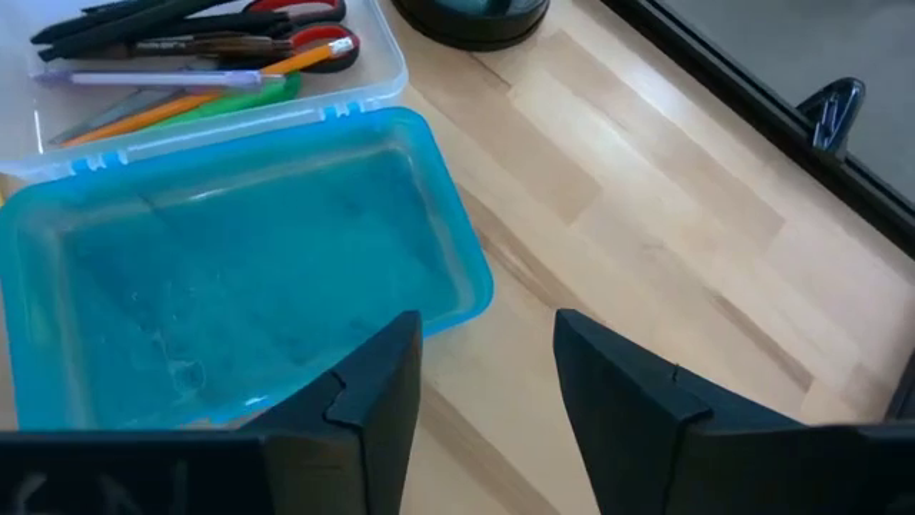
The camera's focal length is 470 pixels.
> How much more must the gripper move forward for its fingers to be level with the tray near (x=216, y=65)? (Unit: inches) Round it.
8 inches
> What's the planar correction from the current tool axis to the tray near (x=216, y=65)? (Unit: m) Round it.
left by 0.16 metres and up by 0.07 metres
